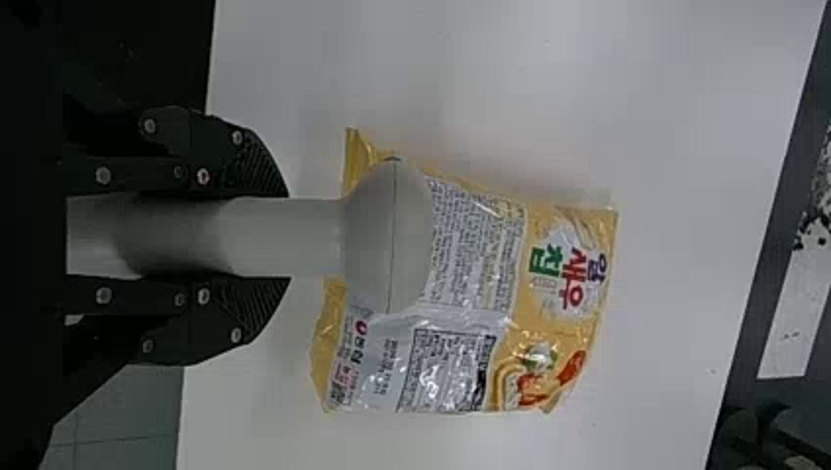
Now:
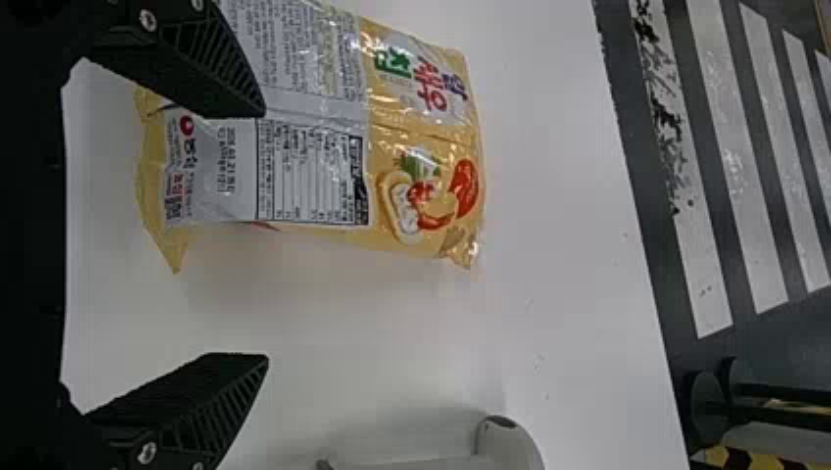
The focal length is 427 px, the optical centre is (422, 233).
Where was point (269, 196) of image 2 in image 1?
[410, 397]
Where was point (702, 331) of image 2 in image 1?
[764, 373]
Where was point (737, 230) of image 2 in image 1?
out of view
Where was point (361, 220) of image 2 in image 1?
[473, 408]
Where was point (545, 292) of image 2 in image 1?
[609, 419]
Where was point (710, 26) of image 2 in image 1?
out of view
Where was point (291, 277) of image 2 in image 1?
hidden
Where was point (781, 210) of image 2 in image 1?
out of view
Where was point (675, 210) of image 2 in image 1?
[798, 245]
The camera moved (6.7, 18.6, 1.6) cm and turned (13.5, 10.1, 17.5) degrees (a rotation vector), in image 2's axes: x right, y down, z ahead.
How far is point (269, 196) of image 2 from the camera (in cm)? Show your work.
In image 1: (410, 397)
Lens distortion: small
Without the rotation = (410, 397) rotated by (-13.5, -10.1, -17.5) degrees = (402, 535)
Disparity in y = 535 − 196 = 339 px
Pixels from centre = 535 − 233 = 302 px
Depth = (focal length × move down − pixels from centre × move ahead) / disparity = (427 × 18.6 − 302 × 1.6) / 339 = (7942.2 − 483.2) / 339 = 7459 / 339 = 22.0 cm
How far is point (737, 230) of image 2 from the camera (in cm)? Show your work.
In image 1: out of view, so can't triangulate
Estimated depth ≈ 252.3 cm
